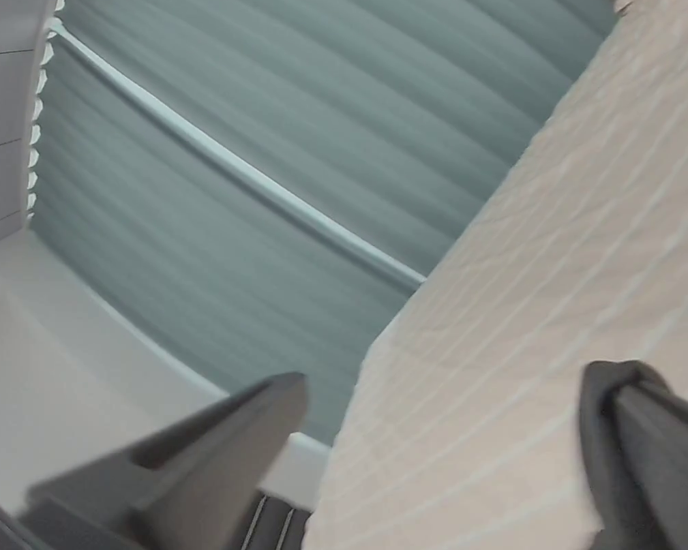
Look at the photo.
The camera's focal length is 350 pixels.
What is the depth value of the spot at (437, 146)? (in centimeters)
Roughly 127.2 cm.
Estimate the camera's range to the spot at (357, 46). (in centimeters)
Depth: 116.4 cm.
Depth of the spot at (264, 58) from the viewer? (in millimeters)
Its depth is about 1298 mm.
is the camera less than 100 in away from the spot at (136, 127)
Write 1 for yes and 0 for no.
1
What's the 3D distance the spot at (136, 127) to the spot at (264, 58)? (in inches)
I'd say 33.1 in.
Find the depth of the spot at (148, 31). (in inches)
The camera is 54.6 in from the spot at (148, 31).
